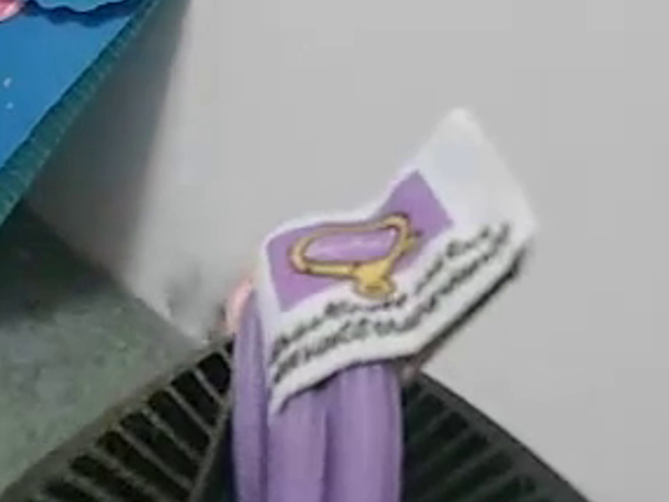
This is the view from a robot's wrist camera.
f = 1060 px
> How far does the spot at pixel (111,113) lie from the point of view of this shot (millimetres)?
approx. 634 mm
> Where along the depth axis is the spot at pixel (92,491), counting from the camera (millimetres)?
approx. 95 mm
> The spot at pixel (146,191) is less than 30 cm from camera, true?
no
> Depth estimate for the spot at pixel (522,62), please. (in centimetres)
approx. 46.2 cm
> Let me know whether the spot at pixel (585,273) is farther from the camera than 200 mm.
yes
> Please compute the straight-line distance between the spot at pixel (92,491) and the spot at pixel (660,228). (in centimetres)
approx. 38.2 cm
